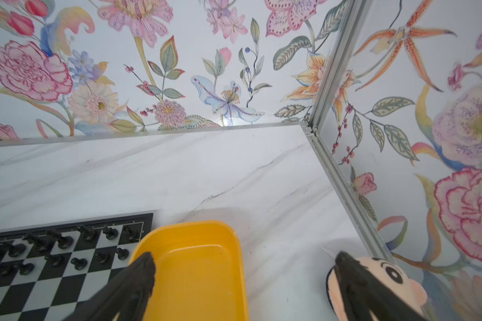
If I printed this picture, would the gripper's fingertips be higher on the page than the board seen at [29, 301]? yes
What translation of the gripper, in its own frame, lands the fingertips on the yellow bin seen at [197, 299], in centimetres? 6.9 to the left; 23.0 down; 10.4 forward
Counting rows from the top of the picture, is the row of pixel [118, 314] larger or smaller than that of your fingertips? larger
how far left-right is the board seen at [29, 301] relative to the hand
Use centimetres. 30.6 to the left
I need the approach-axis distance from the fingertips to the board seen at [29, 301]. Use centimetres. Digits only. 9.2
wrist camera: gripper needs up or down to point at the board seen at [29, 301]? down
